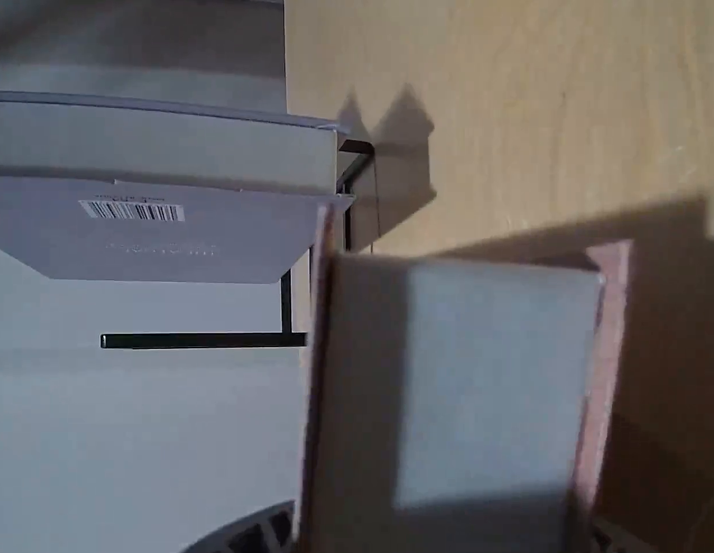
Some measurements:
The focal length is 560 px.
### How much distance separates the camera from the spot at (607, 60)? In feet, please. Digits only.
0.4

### What distance separates the spot at (298, 384) from the camera? In feet, please. Digits only.
5.1

### I'm trying to tell which is farther from the camera, the spot at (267, 538) or the spot at (171, 96).
spot at (171, 96)

### Can you tell how far the spot at (200, 376) is from the camera? In feet, please. Digits only.
4.9

